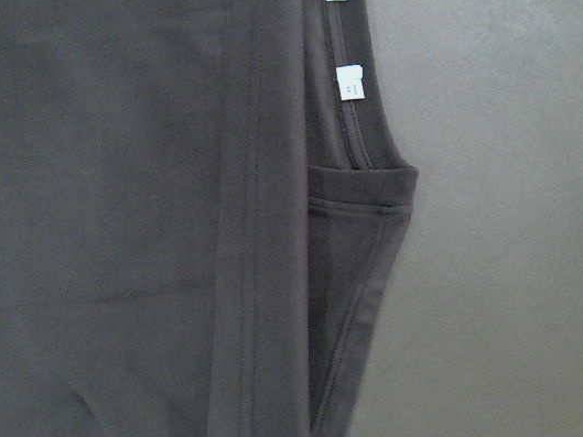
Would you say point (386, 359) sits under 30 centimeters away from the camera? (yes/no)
Yes
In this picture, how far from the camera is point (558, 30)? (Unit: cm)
25.3 centimeters
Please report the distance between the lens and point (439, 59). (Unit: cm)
26.2 centimeters
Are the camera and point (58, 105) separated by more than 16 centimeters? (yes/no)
Yes
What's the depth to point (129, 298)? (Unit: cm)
26.5 centimeters
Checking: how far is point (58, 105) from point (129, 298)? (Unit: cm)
12.6 centimeters
